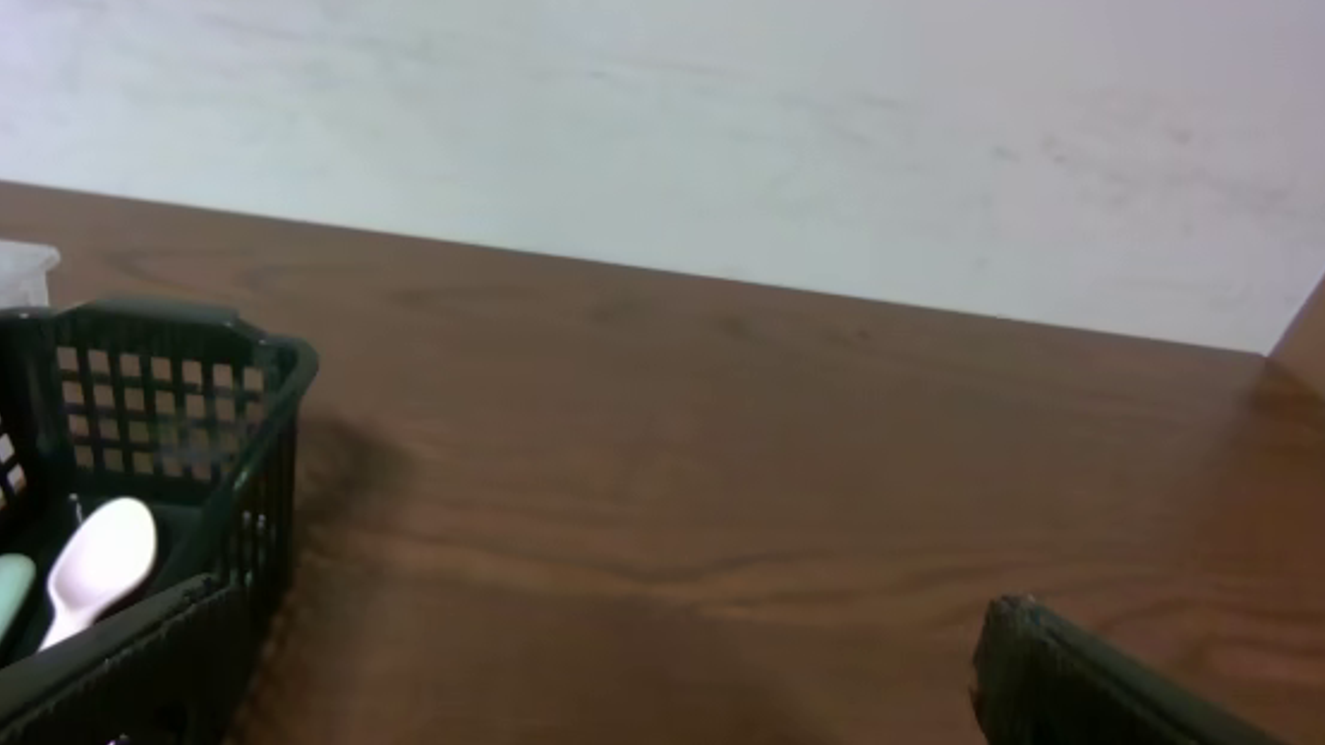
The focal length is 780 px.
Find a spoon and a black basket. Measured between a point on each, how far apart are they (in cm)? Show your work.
Spoon: at (99, 571), depth ≈ 28.5 cm
Black basket: at (68, 410), depth ≈ 30.7 cm
Gap across the image ≈ 6.4 cm
Depth gap = 30.7 - 28.5 = 2.2 cm
Total distance = √(gap across the image² + depth gap²) = √(6.4² + 2.2²) = 6.8 cm
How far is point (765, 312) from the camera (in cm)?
58.1
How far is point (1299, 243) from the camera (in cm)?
58.5
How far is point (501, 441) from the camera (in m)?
0.41
